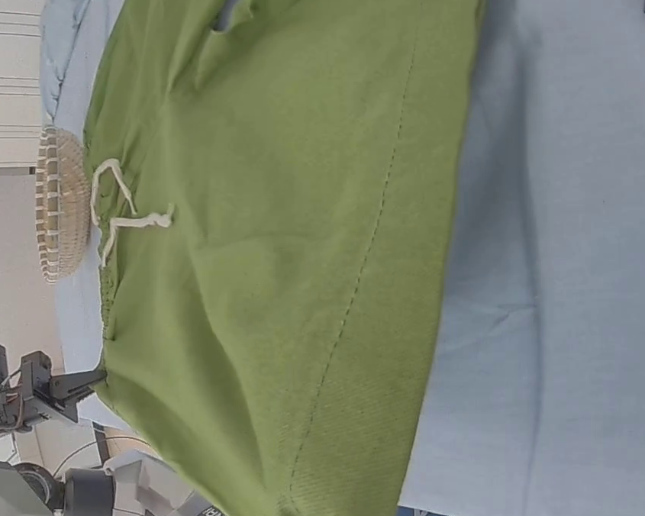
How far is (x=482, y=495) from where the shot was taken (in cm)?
12.9

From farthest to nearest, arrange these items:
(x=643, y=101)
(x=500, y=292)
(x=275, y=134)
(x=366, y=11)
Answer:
(x=275, y=134) → (x=366, y=11) → (x=500, y=292) → (x=643, y=101)

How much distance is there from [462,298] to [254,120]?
0.134 metres

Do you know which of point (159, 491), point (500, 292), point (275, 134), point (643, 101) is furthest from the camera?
point (159, 491)

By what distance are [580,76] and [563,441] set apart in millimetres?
121

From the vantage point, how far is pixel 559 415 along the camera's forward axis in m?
0.112

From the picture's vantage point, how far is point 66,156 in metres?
0.564

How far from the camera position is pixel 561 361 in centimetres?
11.5

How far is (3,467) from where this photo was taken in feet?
1.090

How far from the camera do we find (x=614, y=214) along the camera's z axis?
0.106 m

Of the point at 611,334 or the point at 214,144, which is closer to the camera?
the point at 611,334

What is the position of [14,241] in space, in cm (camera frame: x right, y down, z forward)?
(-227.1, -24.2, 255.4)

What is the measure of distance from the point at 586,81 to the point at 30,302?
361.6cm

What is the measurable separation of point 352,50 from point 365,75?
17 mm

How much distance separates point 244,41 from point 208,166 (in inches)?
2.98

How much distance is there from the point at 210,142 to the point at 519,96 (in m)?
0.165

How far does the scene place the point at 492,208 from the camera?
0.451ft

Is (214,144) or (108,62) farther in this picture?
(108,62)

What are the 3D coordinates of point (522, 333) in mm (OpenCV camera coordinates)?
(69, 23, 126)

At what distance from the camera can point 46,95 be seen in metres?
1.077

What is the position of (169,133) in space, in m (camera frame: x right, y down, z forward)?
(-0.102, -0.087, 0.263)

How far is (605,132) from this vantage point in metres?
0.109

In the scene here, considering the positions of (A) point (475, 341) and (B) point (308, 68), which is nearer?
(A) point (475, 341)
